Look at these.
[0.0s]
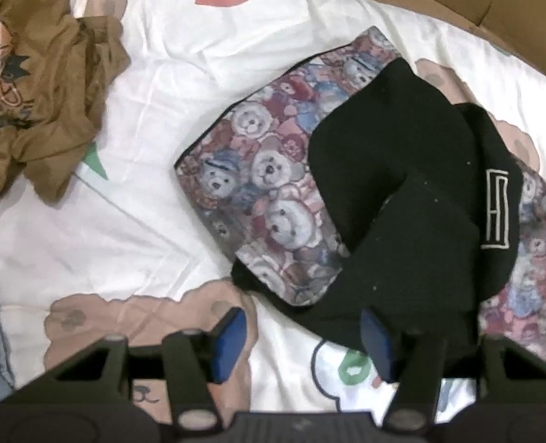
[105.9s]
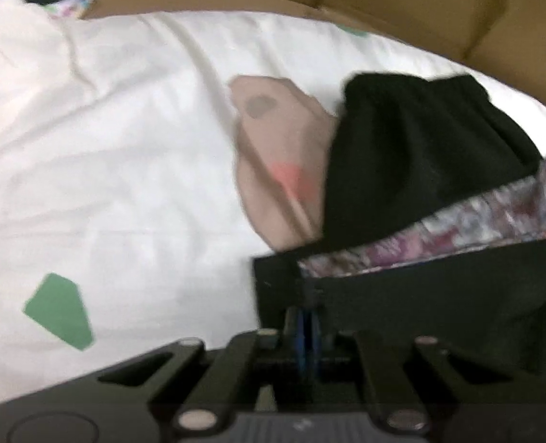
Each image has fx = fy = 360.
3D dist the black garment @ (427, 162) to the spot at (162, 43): 25 centimeters
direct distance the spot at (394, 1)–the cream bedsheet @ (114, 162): 36 centimeters
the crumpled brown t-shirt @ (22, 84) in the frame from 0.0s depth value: 30 centimeters
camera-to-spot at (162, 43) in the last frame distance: 28 centimeters
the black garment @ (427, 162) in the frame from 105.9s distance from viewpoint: 23 centimeters
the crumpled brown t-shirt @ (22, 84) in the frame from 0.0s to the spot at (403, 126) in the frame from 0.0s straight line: 41 centimeters
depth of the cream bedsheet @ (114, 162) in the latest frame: 23 centimeters
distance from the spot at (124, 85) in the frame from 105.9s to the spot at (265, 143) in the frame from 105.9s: 13 centimeters
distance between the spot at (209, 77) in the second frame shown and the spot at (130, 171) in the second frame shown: 11 centimeters
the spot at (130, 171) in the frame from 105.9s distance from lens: 23 centimeters
